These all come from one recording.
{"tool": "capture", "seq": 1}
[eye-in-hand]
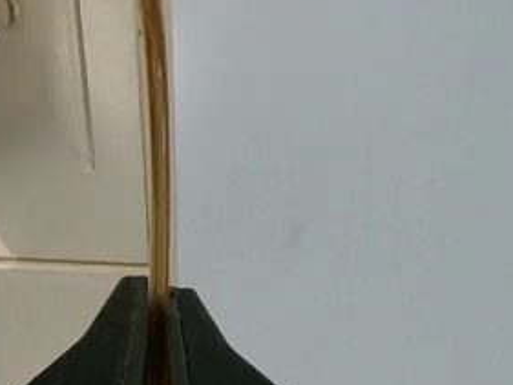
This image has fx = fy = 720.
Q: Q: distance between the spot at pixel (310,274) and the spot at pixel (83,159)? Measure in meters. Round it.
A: 0.12 metres
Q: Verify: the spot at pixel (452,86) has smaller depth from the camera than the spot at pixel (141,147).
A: No
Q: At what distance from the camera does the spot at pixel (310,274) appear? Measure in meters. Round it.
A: 0.30 metres
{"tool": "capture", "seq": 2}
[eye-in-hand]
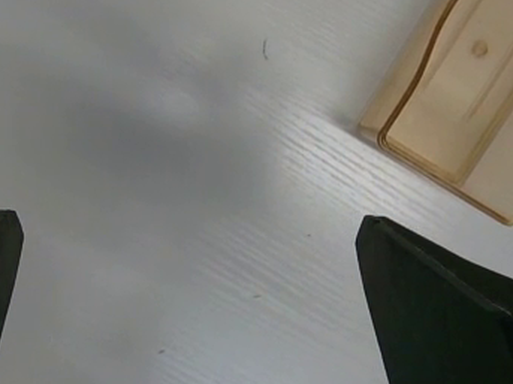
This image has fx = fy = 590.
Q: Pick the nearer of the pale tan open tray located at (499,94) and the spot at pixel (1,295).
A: The spot at pixel (1,295)
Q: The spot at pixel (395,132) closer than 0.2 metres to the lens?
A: No
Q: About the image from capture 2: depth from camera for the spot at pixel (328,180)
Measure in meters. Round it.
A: 0.35 metres
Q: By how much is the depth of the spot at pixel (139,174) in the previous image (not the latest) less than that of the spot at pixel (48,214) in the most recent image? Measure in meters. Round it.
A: 0.11 metres
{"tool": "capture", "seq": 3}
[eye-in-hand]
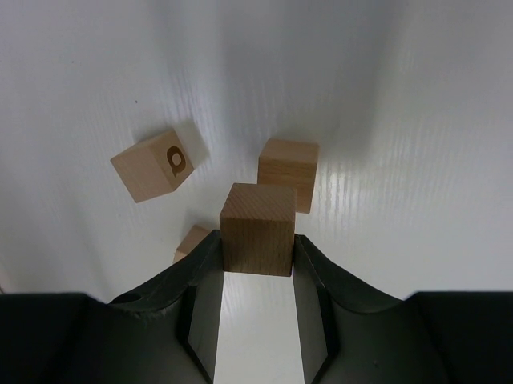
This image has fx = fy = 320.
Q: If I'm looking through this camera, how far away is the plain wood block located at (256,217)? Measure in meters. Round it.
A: 0.12 metres
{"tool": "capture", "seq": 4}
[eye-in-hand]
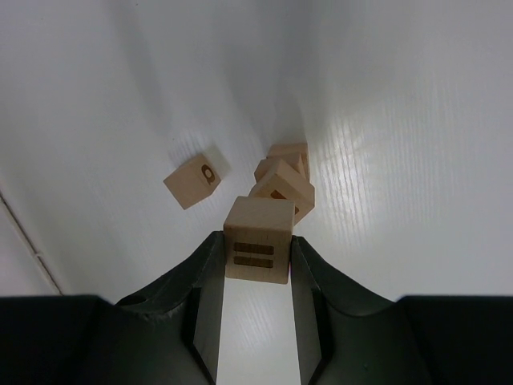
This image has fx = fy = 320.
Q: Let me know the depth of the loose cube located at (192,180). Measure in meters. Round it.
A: 0.25 metres
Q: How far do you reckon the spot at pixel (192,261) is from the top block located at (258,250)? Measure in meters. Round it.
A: 0.04 metres
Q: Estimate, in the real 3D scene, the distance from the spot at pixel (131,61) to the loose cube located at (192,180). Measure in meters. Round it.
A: 0.11 metres
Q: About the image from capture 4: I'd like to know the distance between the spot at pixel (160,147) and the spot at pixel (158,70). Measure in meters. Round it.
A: 0.06 metres
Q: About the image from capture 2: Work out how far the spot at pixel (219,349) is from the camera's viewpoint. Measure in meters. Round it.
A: 0.36 metres
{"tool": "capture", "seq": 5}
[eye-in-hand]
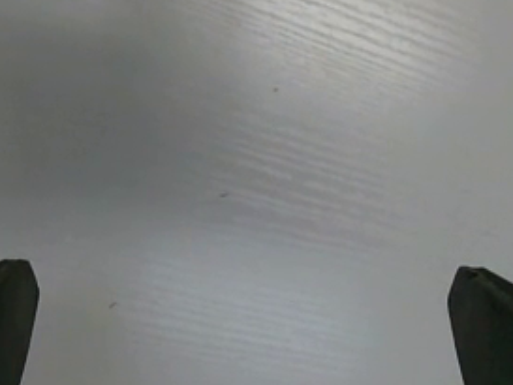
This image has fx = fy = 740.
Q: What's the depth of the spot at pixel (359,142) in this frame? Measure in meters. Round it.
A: 0.31 metres
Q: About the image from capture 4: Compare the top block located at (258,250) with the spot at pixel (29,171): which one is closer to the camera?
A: The top block located at (258,250)
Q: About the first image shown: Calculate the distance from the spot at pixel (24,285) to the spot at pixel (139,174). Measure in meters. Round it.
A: 0.06 metres
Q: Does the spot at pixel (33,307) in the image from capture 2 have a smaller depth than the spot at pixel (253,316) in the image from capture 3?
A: No
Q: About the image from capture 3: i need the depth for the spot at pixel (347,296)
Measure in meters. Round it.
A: 0.08 metres
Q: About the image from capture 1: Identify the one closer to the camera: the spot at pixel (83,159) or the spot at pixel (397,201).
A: The spot at pixel (83,159)
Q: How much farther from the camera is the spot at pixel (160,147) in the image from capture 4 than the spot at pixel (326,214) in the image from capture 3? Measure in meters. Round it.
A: 0.07 metres
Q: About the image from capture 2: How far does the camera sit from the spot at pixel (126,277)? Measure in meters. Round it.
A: 0.35 metres
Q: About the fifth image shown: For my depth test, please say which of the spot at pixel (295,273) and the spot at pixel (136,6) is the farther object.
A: The spot at pixel (295,273)
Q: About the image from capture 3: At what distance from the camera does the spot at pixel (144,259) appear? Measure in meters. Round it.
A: 0.25 metres
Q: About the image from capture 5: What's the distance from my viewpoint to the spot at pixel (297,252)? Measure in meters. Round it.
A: 0.32 metres
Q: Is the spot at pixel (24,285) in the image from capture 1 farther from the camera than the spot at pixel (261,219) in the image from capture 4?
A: Yes
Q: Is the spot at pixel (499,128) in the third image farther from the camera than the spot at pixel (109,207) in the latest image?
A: No
